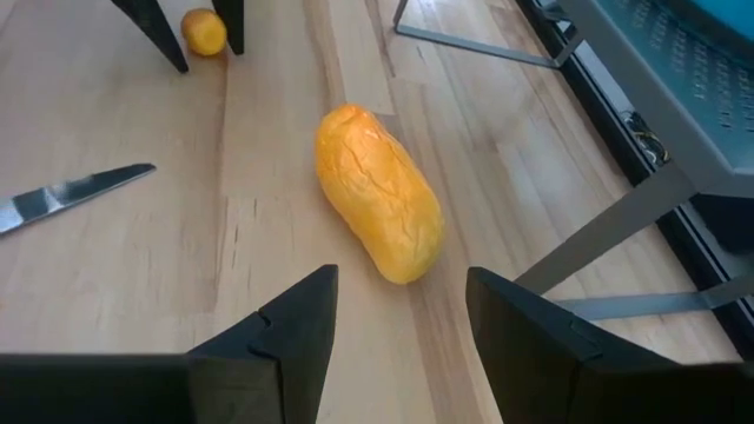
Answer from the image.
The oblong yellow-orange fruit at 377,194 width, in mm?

54

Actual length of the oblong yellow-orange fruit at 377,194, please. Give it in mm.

113

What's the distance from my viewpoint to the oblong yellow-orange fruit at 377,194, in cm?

21.5

